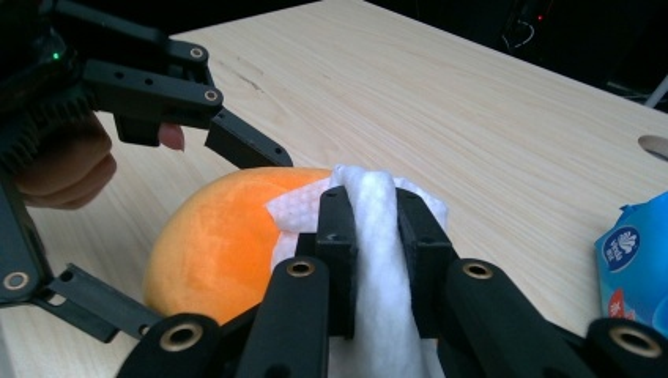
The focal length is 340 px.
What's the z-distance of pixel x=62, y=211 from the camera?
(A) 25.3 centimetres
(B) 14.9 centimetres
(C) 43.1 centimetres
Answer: A
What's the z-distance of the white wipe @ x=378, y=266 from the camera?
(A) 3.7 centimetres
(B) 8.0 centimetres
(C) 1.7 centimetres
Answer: B
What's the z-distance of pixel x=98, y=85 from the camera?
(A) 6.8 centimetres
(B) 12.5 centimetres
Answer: B
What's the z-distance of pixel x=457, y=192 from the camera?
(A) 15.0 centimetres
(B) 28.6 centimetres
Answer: B
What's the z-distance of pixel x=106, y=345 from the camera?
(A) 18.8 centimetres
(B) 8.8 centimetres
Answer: A
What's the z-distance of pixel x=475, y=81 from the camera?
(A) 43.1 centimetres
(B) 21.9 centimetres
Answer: A
